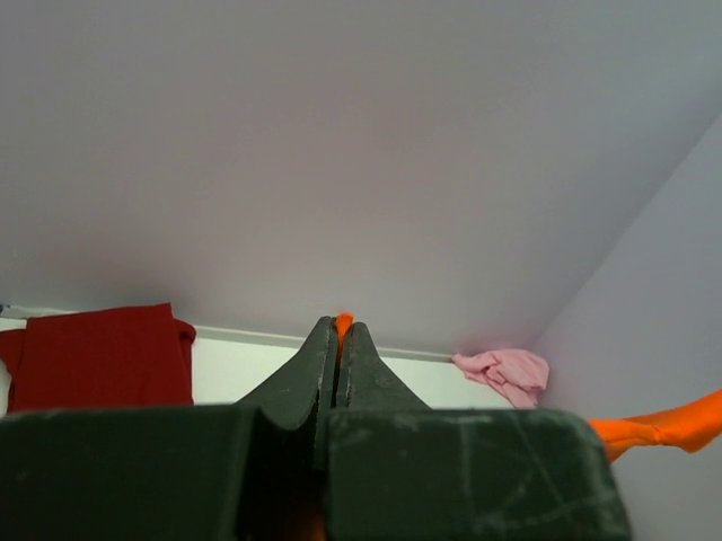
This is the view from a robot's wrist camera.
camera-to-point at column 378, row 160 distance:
74.0 cm
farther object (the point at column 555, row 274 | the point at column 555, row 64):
the point at column 555, row 274
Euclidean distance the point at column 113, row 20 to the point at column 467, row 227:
64.9 cm
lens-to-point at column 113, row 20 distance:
54.2 cm
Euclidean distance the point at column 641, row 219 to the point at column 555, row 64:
44.9 cm
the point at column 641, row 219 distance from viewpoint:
95.9 cm
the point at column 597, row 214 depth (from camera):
92.8 cm
